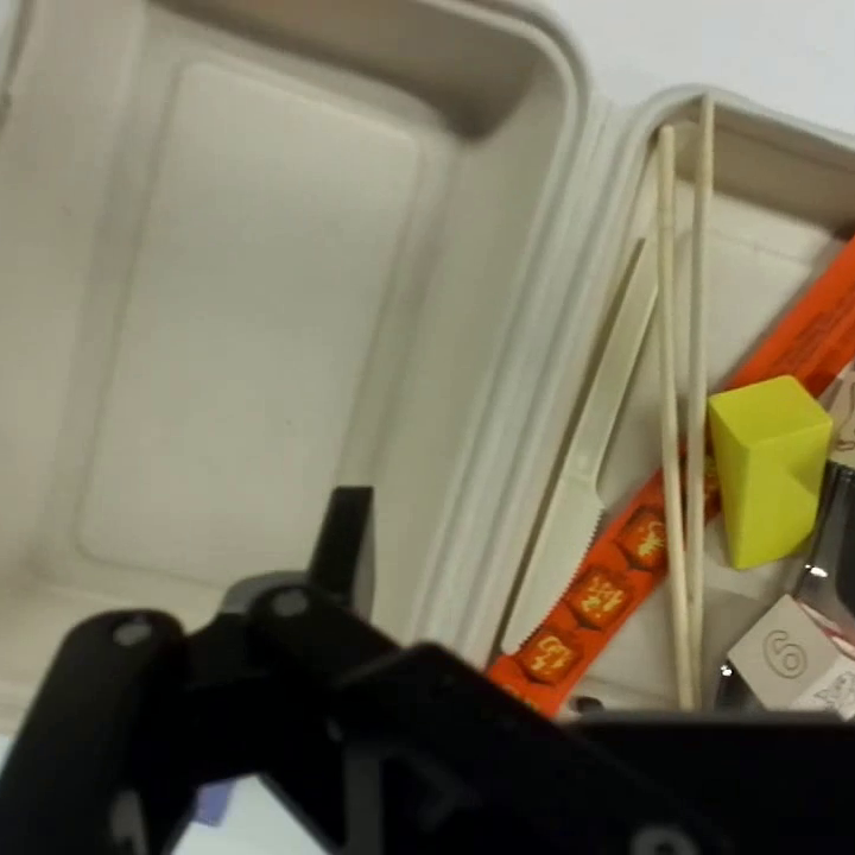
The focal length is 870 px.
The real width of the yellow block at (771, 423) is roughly 3.2 cm.
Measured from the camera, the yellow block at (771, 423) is 26.6 cm away.
